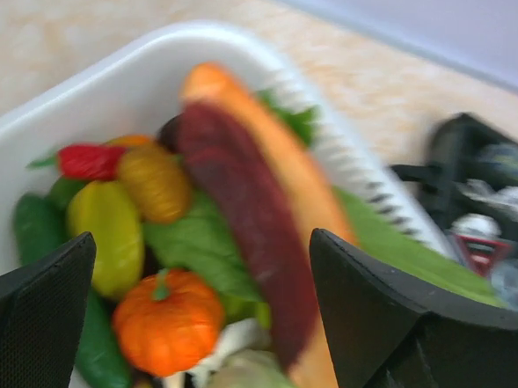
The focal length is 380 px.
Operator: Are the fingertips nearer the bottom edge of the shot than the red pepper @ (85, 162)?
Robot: Yep.
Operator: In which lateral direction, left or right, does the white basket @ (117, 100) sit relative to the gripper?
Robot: Confirmed: left.
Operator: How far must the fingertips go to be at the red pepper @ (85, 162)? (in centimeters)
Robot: Looks like 18.1 centimeters.
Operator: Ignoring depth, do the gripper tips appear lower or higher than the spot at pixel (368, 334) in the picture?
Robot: In the picture, the gripper tips appear higher than the spot at pixel (368, 334).
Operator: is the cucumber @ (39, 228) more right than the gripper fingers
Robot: nope
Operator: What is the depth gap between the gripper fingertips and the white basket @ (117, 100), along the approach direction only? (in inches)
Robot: Approx. 6.9 inches.
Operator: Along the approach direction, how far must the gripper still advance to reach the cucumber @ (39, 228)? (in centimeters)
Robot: That'd be 8.0 centimeters.
